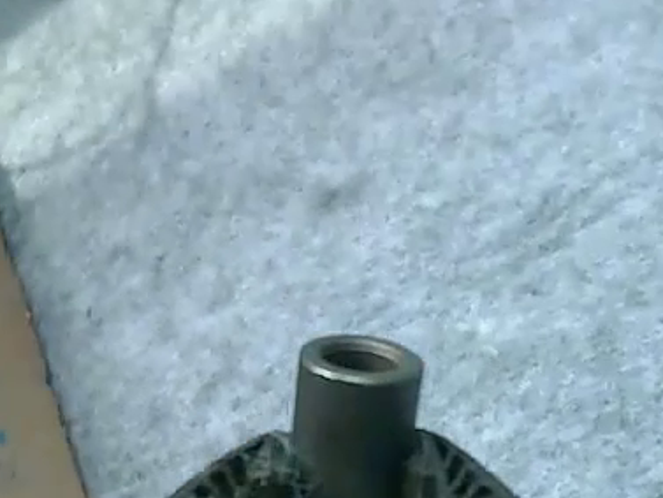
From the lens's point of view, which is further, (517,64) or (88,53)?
(88,53)

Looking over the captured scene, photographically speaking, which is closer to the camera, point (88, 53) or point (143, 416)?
point (143, 416)

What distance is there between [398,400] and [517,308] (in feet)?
0.28

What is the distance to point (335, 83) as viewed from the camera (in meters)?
0.21

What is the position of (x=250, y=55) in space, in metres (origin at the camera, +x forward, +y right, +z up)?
(0.226, -0.022, 0.053)

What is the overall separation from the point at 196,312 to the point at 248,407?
1.18 inches

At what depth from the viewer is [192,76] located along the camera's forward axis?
232 millimetres

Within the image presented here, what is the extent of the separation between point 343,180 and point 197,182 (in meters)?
0.04

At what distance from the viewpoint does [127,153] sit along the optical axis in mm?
233

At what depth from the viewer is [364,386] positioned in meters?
0.10

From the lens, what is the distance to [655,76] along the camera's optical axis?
0.18 metres

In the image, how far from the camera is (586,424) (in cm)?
16.7

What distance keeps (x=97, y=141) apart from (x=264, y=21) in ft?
0.20

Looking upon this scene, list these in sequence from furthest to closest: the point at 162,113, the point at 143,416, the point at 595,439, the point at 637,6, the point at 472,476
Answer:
the point at 162,113 > the point at 143,416 > the point at 637,6 > the point at 595,439 > the point at 472,476

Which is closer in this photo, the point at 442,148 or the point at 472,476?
the point at 472,476

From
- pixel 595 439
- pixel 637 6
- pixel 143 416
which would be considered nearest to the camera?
pixel 595 439

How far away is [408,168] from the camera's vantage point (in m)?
0.20

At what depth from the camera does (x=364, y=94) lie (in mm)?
209

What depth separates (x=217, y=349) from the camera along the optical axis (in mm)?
205

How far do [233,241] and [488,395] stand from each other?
3.11 inches

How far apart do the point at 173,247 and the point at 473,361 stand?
89mm

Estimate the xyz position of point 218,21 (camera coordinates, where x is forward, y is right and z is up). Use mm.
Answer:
(233, -31, 64)

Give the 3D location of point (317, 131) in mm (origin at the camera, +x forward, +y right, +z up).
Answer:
(212, -4, 31)
